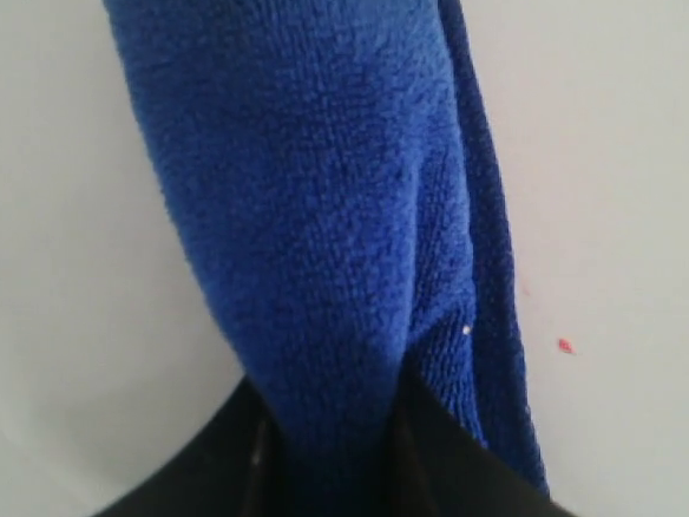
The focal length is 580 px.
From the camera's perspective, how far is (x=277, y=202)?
0.089 metres

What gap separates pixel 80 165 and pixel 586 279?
117 mm

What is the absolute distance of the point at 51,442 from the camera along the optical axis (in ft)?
0.417

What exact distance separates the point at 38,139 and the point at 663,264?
14.5cm

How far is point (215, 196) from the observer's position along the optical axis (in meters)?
0.090

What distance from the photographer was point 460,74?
0.438 ft

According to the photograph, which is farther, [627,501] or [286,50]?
[627,501]

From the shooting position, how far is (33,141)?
0.124m

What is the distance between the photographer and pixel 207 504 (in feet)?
0.216

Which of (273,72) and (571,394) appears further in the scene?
(571,394)

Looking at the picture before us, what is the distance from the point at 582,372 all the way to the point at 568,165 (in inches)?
1.90

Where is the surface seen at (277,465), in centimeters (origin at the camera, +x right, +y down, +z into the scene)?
(-0.9, 2.8, 7.9)

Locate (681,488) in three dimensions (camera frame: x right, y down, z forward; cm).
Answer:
(7.9, 5.4, 14.2)

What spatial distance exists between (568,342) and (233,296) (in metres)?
0.086

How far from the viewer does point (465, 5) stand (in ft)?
0.438

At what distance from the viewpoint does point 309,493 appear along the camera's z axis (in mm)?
69

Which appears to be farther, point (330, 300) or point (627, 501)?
point (627, 501)

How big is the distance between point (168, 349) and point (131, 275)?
18mm

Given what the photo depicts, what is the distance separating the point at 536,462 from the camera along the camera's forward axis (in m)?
0.140

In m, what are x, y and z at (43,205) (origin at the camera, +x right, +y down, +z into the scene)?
(-0.065, -0.011, 0.124)

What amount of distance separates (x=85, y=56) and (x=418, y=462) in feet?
0.357
